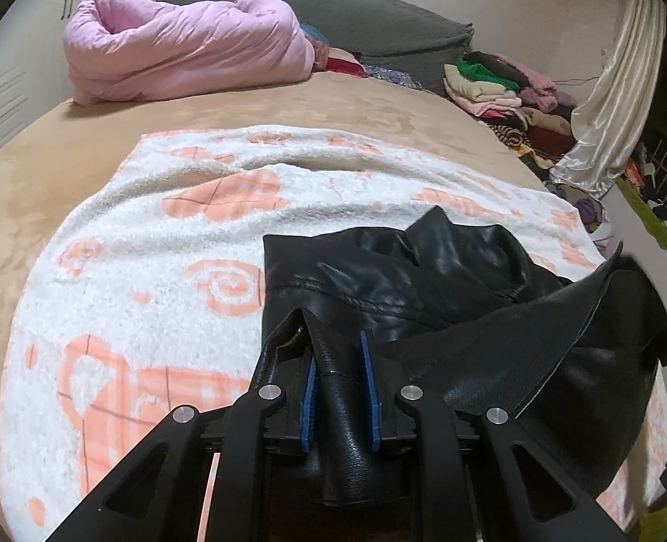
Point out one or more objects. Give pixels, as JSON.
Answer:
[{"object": "bed", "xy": [66, 173]}]

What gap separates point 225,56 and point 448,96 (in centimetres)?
158.9

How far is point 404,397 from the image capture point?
0.236ft

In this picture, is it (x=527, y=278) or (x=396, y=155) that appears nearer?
(x=527, y=278)

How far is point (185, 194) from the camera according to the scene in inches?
10.86

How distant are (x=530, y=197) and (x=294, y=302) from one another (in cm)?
68.5

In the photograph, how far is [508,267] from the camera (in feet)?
0.994

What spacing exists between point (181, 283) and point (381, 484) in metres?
0.212

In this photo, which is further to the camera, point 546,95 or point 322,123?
point 546,95

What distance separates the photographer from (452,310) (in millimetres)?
205

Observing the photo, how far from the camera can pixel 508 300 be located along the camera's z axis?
253 millimetres

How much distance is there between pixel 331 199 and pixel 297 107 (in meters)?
0.432

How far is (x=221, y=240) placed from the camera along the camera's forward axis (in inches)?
9.92

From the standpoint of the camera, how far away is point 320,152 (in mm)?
370

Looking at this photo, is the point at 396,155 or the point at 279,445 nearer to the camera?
the point at 279,445

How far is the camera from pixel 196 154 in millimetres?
341

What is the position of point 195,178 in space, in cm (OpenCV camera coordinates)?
(-16.4, -10.9, 29.2)

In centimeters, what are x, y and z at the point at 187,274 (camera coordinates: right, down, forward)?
(-12.6, 0.3, 21.7)
